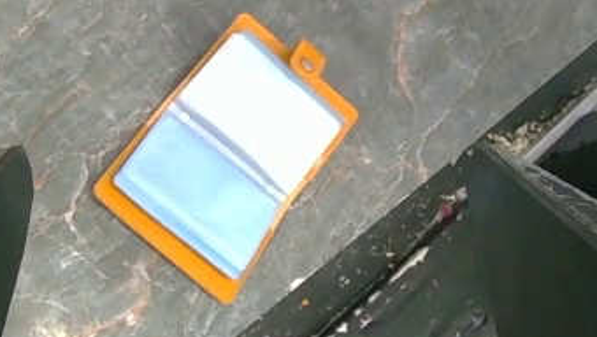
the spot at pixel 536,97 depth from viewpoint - 664 millimeters
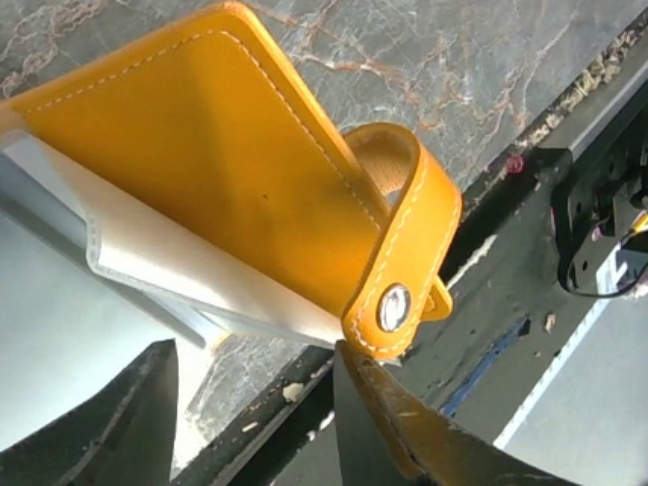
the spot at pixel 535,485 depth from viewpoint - 70 millimeters
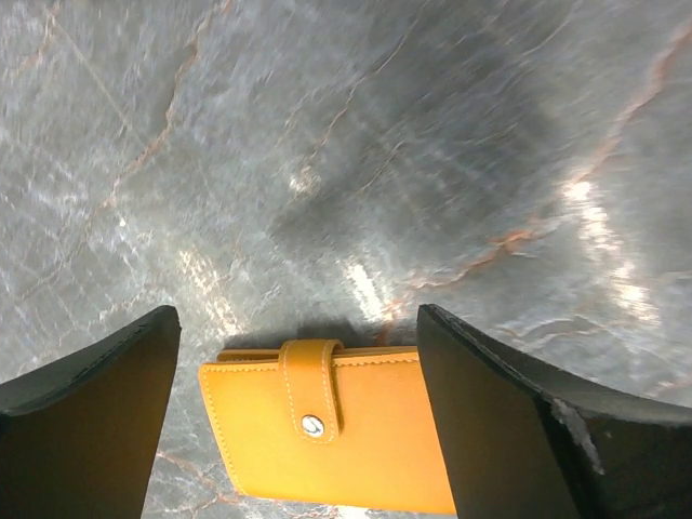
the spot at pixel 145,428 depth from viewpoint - 113 millimeters
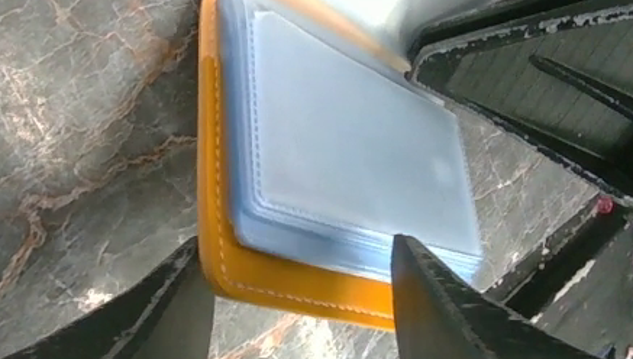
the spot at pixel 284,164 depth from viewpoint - 141 millimeters
